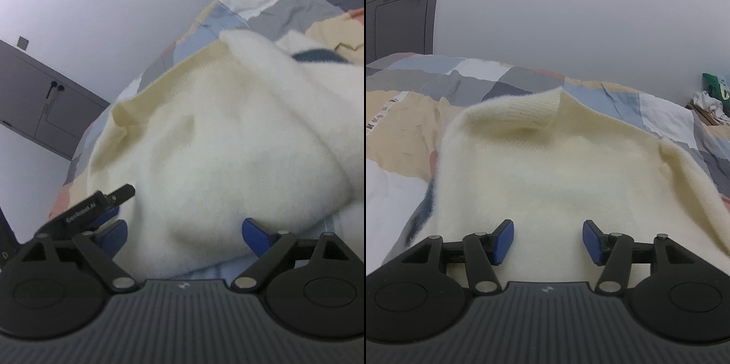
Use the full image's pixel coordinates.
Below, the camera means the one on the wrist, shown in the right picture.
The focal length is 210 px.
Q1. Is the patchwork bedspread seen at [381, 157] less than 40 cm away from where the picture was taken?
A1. yep

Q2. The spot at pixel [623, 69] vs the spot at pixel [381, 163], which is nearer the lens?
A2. the spot at pixel [381, 163]

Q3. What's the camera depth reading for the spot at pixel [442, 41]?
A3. 89.9 cm

